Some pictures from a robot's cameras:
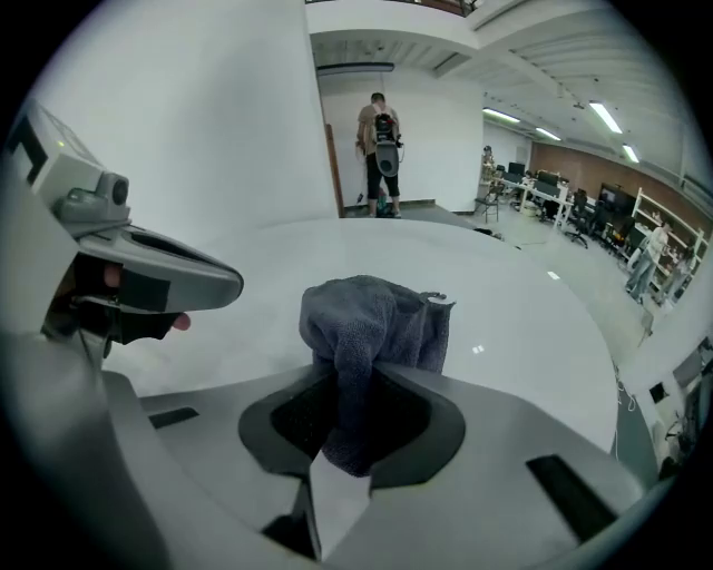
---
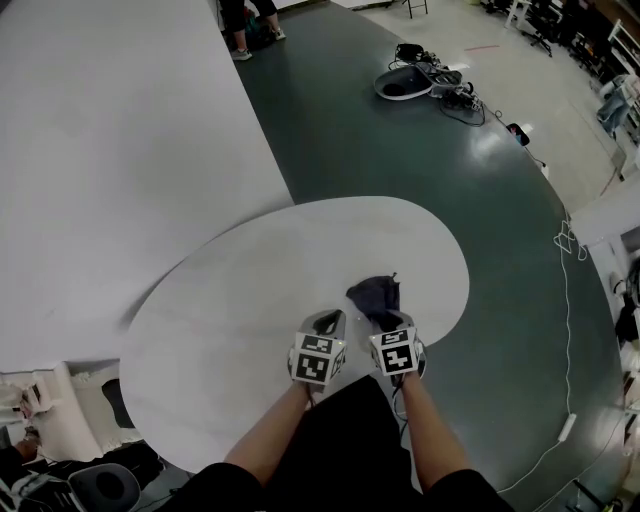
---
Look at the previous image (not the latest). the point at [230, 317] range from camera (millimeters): 179
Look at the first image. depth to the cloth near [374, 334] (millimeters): 95
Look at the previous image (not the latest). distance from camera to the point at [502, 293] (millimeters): 161
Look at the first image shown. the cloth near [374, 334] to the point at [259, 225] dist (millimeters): 469
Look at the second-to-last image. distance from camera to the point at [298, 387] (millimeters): 68
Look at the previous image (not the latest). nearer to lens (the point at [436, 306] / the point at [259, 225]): point at [436, 306]
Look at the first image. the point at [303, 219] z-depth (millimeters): 422
